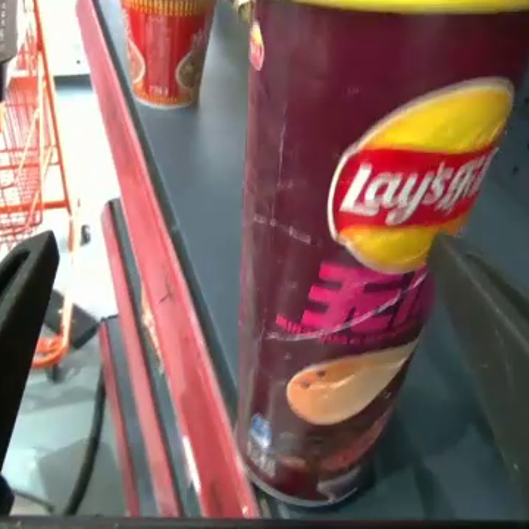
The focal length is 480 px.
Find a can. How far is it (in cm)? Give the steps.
Pixel: (165, 22)
Edge pixels: (128, 54), (204, 54)
Size in the image = 204 - 128 = 76 px
Physical size ~ 6.8 cm
Distance = focal length * physical size / size in the image = 480 * 6.8 / 76 = 42.9 cm
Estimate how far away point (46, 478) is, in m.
1.08
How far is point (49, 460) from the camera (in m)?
1.11
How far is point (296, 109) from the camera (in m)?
0.11
